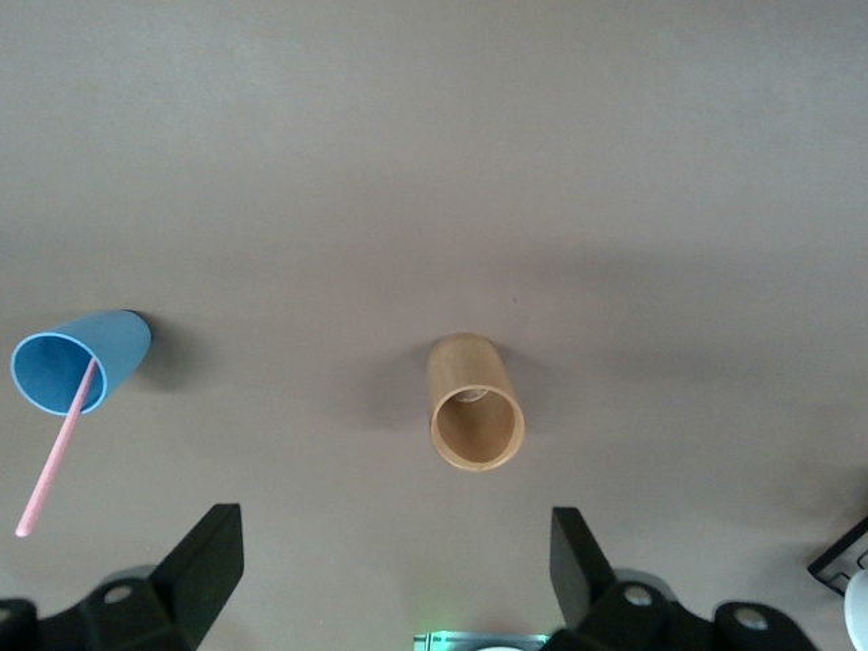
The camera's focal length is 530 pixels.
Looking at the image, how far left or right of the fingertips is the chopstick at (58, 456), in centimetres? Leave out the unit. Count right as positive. -30.2
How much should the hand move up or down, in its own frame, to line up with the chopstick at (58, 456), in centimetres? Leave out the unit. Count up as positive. -7.8
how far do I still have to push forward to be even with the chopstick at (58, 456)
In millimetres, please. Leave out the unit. 265
